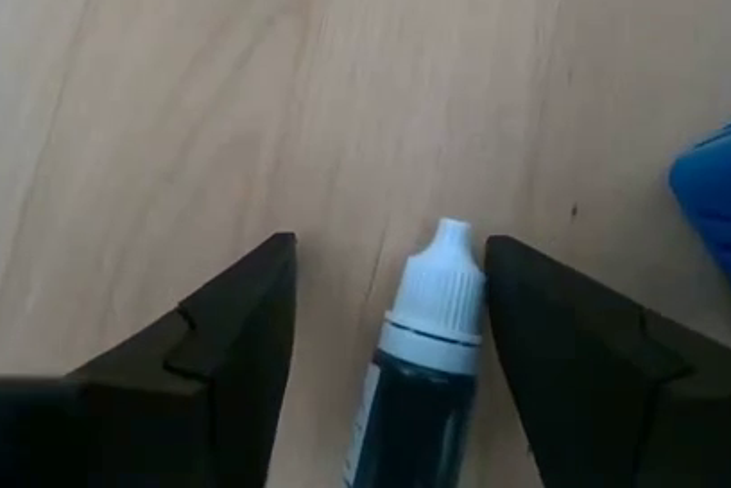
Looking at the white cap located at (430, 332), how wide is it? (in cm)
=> Roughly 1.5 centimetres.
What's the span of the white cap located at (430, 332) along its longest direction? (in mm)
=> Roughly 27 millimetres.
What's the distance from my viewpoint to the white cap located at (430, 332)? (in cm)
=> Approximately 9.9 centimetres.
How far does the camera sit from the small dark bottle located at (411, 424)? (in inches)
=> Roughly 3.8 inches from the viewpoint.
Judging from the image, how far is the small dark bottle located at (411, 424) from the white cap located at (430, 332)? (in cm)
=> Straight line: 1.5 centimetres.
